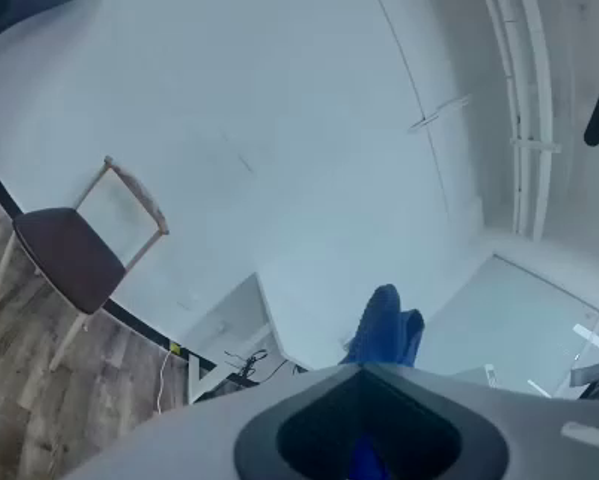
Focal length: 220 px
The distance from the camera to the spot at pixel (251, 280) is 1.3 m.
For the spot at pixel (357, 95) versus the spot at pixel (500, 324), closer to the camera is the spot at pixel (357, 95).
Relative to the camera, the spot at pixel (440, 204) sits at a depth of 1.5 m.
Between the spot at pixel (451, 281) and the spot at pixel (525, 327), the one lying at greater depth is the spot at pixel (451, 281).
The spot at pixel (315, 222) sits 1.3 m from the camera.
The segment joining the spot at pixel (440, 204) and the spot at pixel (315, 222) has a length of 1.0 m.
